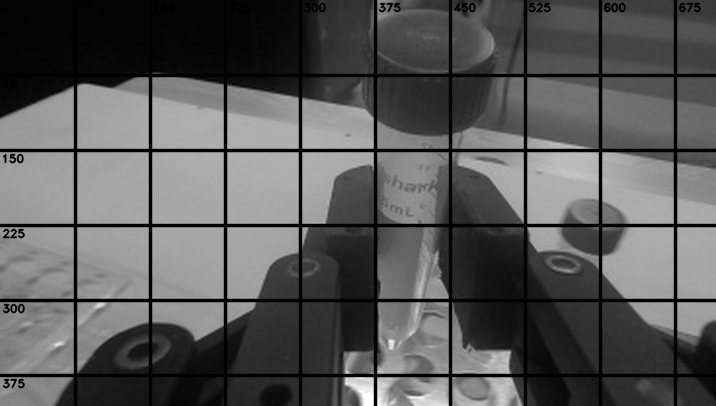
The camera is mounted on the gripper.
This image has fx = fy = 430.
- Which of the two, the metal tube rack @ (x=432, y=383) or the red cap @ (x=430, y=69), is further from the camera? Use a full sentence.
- Ranking the metal tube rack @ (x=432, y=383) and the red cap @ (x=430, y=69) by depth, the farther comes out as the metal tube rack.
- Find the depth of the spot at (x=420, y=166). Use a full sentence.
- The distance between the lens and the spot at (x=420, y=166) is 7.9 cm.
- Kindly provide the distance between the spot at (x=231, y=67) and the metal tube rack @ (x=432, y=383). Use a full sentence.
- The distance from the spot at (x=231, y=67) to the metal tube rack @ (x=432, y=383) is 148.3 cm.
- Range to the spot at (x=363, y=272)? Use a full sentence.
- The camera is separated from the spot at (x=363, y=272) by 8.0 cm.
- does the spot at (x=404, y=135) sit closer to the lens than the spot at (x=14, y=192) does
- yes
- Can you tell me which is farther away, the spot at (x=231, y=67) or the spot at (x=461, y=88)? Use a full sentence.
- From the camera's viewpoint, the farther of the spot at (x=231, y=67) and the spot at (x=461, y=88) is the spot at (x=231, y=67).
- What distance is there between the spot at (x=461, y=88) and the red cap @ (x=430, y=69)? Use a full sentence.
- The vector from the spot at (x=461, y=88) to the red cap @ (x=430, y=69) has a length of 0.6 cm.
